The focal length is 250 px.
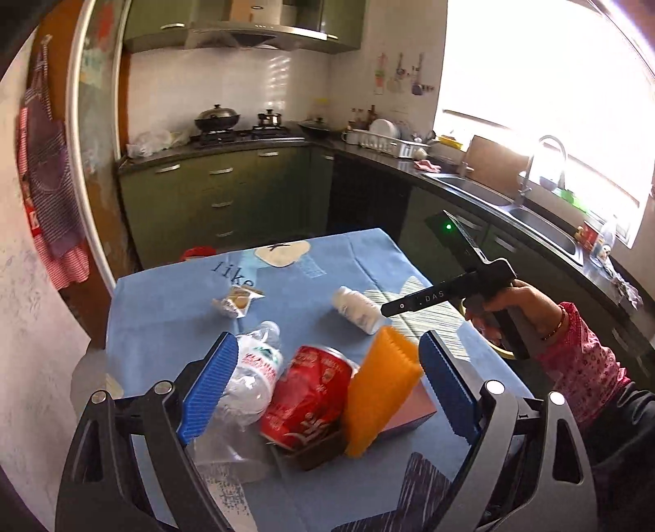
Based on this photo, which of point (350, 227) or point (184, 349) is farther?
point (350, 227)

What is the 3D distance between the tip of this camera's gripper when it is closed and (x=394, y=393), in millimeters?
93

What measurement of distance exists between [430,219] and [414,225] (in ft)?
2.860

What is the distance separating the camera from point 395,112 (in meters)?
1.507

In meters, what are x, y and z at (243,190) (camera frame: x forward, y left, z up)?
(1.497, 0.520, 0.510)

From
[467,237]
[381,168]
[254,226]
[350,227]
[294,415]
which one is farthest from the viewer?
[254,226]

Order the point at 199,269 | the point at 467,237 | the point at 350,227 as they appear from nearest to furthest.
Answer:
the point at 467,237
the point at 199,269
the point at 350,227

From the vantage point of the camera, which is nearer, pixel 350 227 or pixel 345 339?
pixel 345 339

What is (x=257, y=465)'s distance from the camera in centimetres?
20.8

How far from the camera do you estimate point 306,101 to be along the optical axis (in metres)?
1.826

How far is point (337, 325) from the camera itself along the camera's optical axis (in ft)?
1.306

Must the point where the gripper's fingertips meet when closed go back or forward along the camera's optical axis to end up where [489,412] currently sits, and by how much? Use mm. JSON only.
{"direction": "back", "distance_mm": 72}

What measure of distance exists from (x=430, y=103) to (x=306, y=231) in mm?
1319

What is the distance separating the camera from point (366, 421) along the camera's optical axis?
0.195m

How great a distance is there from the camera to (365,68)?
1486 millimetres

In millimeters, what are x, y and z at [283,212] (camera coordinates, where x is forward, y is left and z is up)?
(1761, 293, 410)

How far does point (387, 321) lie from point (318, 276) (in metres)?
0.161

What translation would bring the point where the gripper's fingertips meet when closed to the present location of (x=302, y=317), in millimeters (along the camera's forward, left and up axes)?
(273, 36, -43)

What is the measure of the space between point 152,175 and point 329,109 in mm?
1577

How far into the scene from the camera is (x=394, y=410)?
0.180 m

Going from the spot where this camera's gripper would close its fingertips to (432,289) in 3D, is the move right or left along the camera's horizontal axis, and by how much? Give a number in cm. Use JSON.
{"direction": "right", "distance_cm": 12.1}

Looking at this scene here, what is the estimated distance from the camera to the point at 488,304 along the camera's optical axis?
0.239 m

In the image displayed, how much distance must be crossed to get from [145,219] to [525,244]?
1858mm

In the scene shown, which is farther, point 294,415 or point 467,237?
point 467,237

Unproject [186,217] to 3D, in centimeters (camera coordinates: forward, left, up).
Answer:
(136.9, 85.4, 32.1)

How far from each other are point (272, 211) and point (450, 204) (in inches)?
47.17

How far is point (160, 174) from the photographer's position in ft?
3.724
